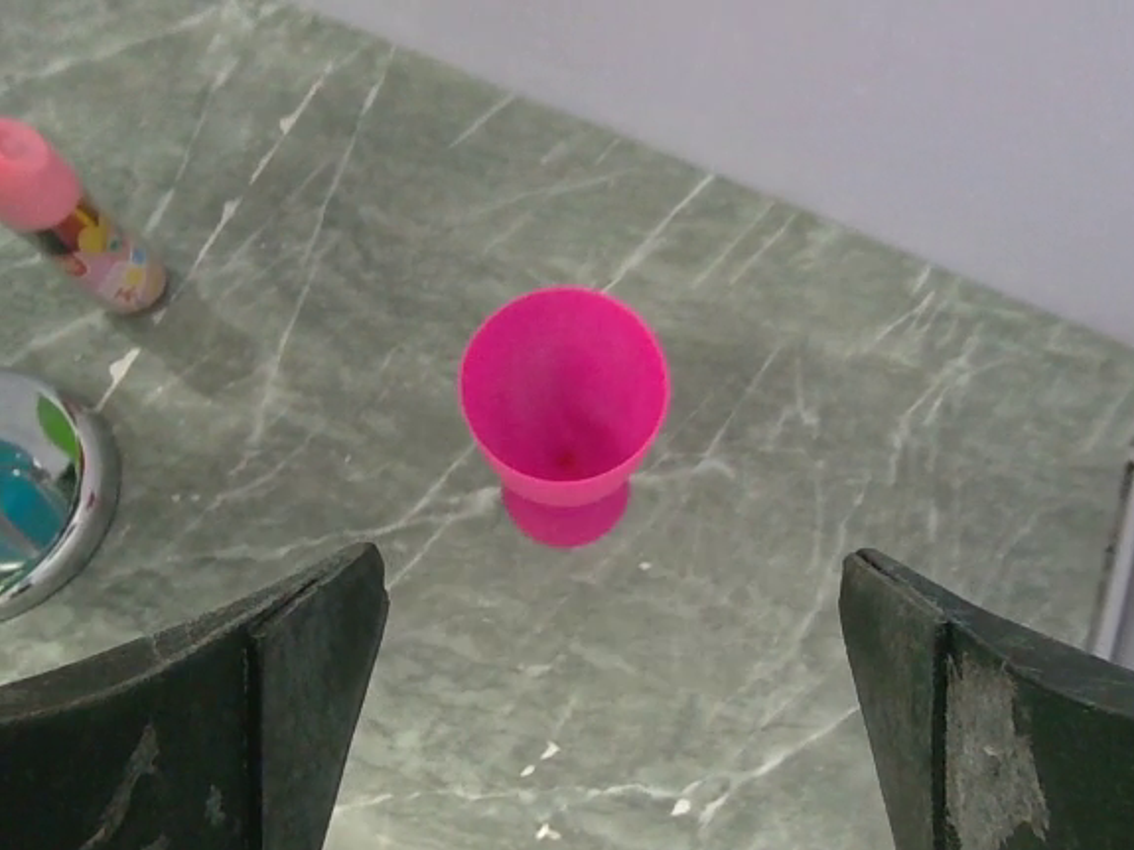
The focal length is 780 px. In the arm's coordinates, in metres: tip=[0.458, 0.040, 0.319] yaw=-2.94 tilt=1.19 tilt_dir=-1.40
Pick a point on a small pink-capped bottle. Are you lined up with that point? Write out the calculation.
Small pink-capped bottle: pixel (79, 221)
Where the gripper would land if it went straight down: (592, 659)
Error right in the image ≈ -0.271 m
Error up in the image ≈ 0.212 m
Image right, in the arm's axes = (cos(yaw), sin(yaw)) = (cos(-2.94), sin(-2.94)) = (-0.980, -0.200)
Image up, in the arm's axes = (-sin(yaw), cos(yaw)) = (0.200, -0.980)
Move = error right × image right + error up × image up = -0.271 × (-0.980, -0.200) + 0.212 × (0.200, -0.980) = (0.308, -0.154) m
Goal = tip + move = (0.458, 0.040) + (0.308, -0.154) = (0.766, -0.114) m
Length of the move = √(0.308² + (-0.154)²) = 0.344 m
Lined up (within 0.02 m)? 0.344 ≥ 0.02, so no
